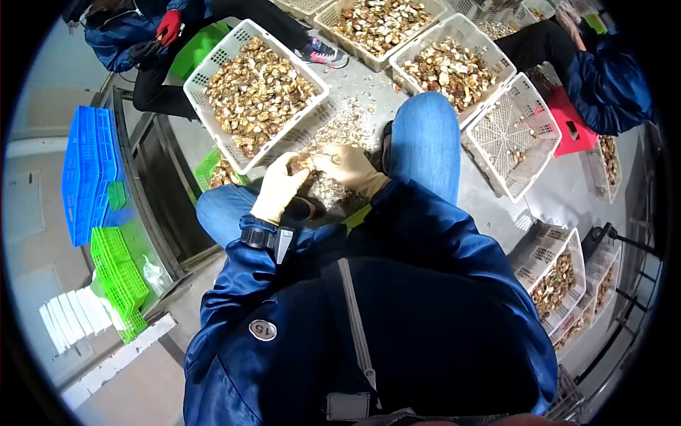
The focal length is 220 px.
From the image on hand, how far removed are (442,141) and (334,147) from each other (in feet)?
0.668

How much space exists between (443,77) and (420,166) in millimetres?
567

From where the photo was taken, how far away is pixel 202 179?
0.876 metres

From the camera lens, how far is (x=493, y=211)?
76.3 cm

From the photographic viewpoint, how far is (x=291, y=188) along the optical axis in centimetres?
40.3

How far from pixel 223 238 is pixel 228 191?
0.114 meters

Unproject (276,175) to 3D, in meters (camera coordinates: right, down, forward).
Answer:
(-0.110, -0.057, 0.402)

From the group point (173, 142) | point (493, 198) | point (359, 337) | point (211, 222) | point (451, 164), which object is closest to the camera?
point (359, 337)

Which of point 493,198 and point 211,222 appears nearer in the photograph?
point 211,222

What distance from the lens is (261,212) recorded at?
1.237 feet

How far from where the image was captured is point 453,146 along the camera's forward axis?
0.337m

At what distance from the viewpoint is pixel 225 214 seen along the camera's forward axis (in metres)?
0.448

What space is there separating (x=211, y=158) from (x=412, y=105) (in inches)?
33.05

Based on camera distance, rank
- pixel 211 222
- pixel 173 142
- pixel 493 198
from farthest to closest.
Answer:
pixel 173 142, pixel 493 198, pixel 211 222

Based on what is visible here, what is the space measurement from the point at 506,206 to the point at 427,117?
2.436 ft

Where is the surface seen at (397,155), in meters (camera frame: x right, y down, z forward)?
(0.123, -0.099, 0.411)

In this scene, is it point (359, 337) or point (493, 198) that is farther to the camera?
point (493, 198)

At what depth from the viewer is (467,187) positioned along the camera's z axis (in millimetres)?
778

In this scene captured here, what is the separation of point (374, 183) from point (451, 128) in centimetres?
17.5

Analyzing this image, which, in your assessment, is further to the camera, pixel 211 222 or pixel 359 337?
pixel 211 222

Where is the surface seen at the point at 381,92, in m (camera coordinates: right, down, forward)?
(0.190, -0.453, 0.780)

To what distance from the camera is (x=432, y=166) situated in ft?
1.155

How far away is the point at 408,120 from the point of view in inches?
14.26
